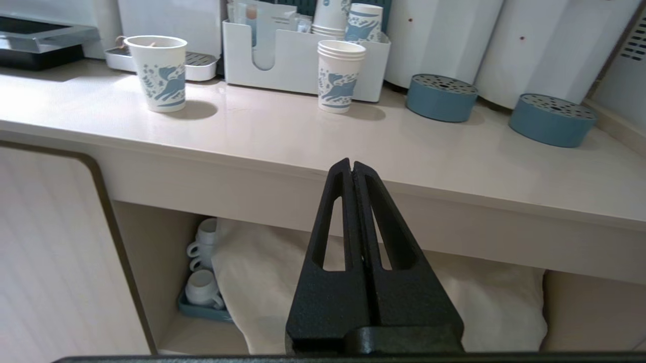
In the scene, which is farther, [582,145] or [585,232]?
[582,145]

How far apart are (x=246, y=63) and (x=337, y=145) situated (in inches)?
9.82

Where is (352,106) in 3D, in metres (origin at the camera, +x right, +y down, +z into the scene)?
(0.052, -0.137, 0.578)

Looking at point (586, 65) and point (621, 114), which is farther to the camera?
point (621, 114)

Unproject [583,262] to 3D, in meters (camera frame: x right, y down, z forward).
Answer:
(0.343, 0.103, 0.431)

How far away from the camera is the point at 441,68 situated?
629 millimetres

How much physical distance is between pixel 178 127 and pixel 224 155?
97 mm

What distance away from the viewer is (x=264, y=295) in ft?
2.236

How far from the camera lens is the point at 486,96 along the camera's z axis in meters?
0.661

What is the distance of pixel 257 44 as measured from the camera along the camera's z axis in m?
0.551

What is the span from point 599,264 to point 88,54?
88.9 centimetres

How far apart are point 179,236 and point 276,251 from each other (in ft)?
0.673

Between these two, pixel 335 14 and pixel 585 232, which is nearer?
pixel 585 232

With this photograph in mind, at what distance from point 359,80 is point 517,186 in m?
0.304

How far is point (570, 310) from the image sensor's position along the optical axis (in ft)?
2.089

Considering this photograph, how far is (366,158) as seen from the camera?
1.393 feet

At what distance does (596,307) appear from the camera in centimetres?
57.9

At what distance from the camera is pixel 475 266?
66.6 cm

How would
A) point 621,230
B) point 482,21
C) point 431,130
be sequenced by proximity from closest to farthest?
point 621,230, point 431,130, point 482,21

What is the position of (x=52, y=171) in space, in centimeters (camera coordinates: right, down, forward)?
(-34.8, -1.7, 42.6)

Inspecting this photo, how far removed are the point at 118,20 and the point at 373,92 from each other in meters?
0.488

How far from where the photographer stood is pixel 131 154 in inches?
16.11

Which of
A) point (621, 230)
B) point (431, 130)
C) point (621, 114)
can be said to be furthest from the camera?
point (621, 114)
